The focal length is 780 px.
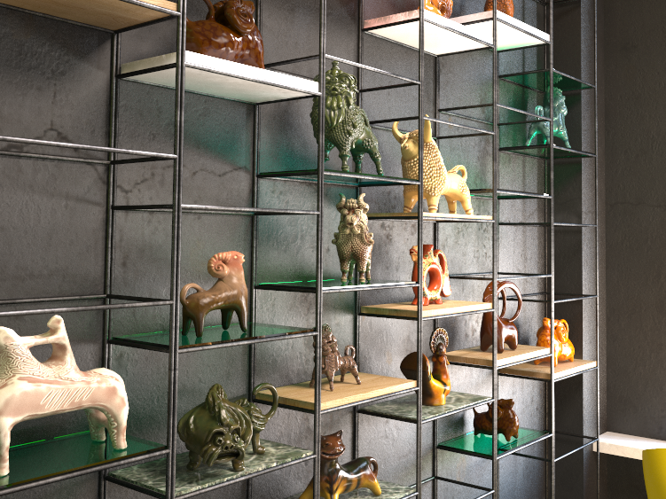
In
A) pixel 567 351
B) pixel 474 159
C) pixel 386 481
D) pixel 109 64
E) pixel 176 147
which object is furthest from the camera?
pixel 567 351

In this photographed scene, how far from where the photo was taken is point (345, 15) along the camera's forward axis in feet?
8.84

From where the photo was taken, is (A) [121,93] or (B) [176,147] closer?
(B) [176,147]

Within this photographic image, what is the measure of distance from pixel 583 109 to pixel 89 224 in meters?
2.69

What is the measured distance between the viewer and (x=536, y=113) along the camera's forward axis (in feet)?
11.5

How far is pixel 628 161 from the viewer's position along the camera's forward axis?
3934mm

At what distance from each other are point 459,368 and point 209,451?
161 centimetres

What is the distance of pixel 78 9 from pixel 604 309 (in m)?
3.09

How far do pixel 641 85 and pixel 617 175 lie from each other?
47 cm

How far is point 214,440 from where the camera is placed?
1929mm

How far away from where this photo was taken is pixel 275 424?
2.48m

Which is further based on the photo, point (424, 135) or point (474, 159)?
point (474, 159)

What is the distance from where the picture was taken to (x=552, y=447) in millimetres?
3351

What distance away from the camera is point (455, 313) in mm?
2770

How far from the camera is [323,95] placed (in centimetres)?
221

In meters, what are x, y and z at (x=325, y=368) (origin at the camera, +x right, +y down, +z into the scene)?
(-0.02, 0.36, 2.42)

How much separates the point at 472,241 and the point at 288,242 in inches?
44.5

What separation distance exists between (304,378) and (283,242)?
0.45m

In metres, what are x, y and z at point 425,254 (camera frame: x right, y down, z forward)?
(0.34, 0.02, 2.85)

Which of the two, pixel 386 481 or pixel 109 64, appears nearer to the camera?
pixel 109 64

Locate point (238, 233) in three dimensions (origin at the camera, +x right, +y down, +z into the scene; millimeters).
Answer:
(-281, -48, 2342)

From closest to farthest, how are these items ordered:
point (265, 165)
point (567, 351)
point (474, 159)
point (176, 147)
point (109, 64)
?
point (176, 147) → point (109, 64) → point (265, 165) → point (474, 159) → point (567, 351)

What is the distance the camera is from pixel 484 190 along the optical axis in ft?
9.88
